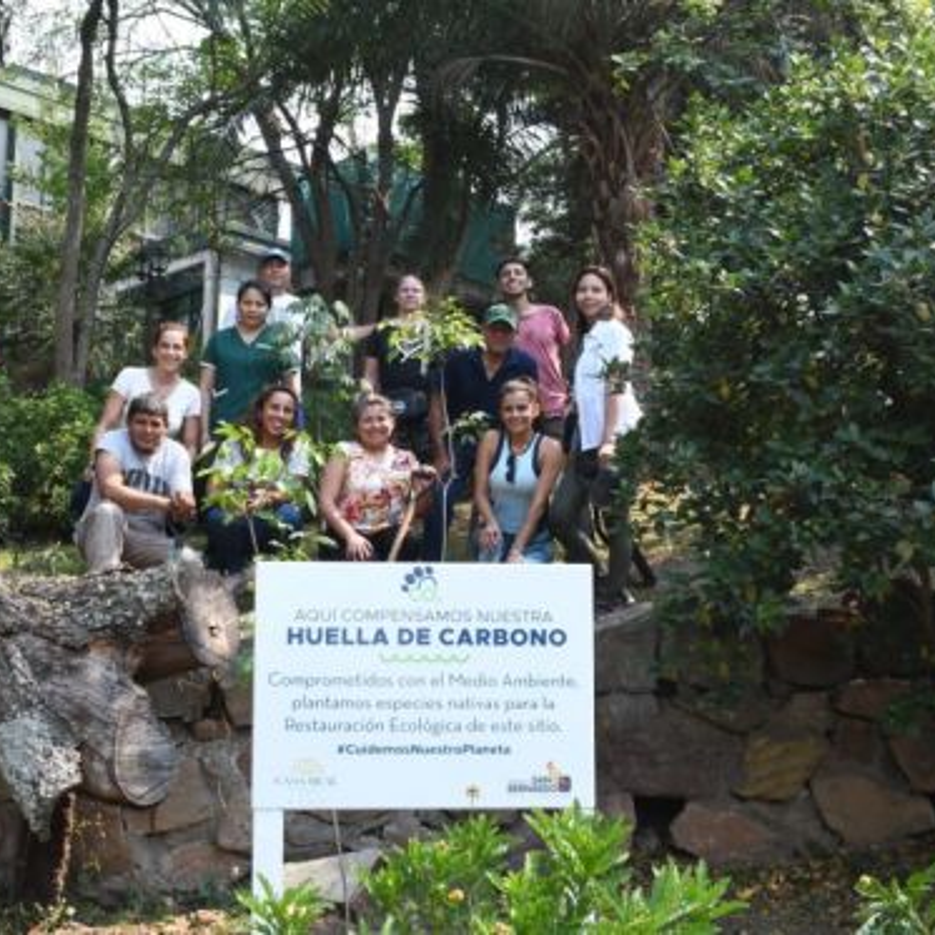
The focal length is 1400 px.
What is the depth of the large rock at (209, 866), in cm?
527.0
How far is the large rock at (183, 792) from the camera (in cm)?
530.1
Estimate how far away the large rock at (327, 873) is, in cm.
474.6
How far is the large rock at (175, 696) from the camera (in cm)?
541.0
